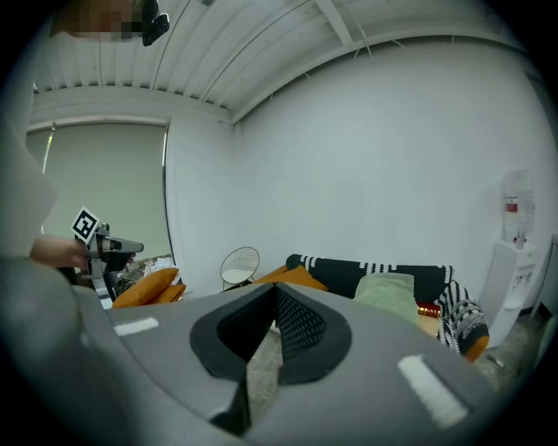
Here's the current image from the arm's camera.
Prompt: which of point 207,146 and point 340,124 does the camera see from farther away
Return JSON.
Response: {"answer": "point 207,146"}

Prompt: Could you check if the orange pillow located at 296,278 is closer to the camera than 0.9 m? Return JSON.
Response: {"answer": false}

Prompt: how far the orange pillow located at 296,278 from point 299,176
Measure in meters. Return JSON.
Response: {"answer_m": 1.15}

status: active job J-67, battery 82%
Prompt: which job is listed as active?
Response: the active job is J-67.

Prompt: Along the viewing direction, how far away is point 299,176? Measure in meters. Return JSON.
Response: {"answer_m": 1.48}

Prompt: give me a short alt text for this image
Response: fisheye view past a gripper's dark jaws toward a seat with colorful cushions in a white room.

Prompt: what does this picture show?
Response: a wide-angle gripper camera view of a white room with a cushioned seating area, a water dispenser, and a person partly visible on the left holding a device with a marker.

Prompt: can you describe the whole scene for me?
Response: it's a fisheye view of a white-walled room with a ribbed ceiling, with a gripper with dark textured jaws in the foreground. along the back there's a seat with a dark covering, orange and green cushions and a striped black and white cloth, with a round-backed chair nearby. a water dispenser stands on the right, and on the left someone is holding a device with a square black and white marker on it.

